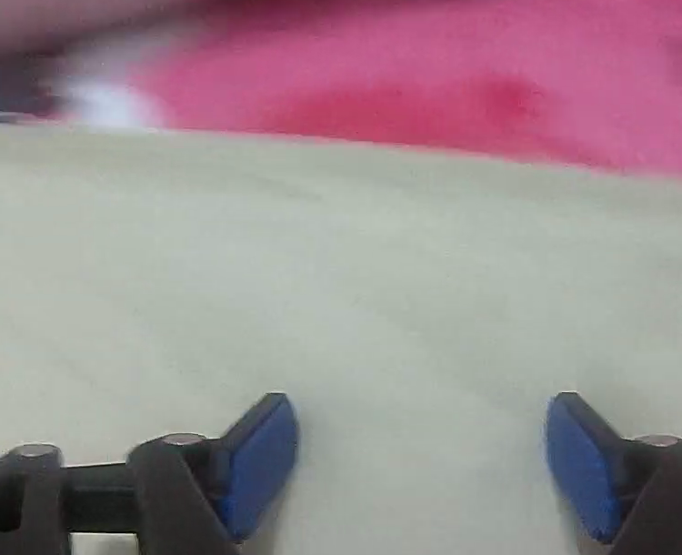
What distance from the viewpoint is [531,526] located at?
0.476 feet

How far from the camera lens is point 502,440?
0.16 m

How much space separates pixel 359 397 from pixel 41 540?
0.11m

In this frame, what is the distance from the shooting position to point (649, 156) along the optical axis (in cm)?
24.2

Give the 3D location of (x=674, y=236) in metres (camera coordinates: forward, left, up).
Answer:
(0.204, -0.108, 0.013)

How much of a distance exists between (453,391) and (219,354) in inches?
2.57

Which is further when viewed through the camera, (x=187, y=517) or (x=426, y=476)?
(x=426, y=476)

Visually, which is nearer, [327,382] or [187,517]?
[187,517]

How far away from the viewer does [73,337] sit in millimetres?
198

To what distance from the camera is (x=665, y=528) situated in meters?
0.07

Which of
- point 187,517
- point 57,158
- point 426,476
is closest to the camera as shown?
point 187,517

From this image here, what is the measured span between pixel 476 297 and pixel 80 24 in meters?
0.22

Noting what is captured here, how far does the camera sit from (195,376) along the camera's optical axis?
0.608 ft

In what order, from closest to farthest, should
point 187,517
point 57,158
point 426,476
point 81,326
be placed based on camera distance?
point 187,517 → point 426,476 → point 81,326 → point 57,158

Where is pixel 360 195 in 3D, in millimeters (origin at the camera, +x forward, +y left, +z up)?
(231, -6, 28)

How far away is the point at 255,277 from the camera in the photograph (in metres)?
0.21

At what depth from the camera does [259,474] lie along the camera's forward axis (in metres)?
0.12

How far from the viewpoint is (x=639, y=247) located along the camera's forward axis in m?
0.20

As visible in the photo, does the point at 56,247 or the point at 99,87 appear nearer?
the point at 56,247

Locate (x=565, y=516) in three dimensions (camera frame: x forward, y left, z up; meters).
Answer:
(0.144, -0.050, -0.055)

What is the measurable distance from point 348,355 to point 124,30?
205 millimetres

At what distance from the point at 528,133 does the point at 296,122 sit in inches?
3.65

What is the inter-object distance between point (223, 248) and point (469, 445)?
0.334ft
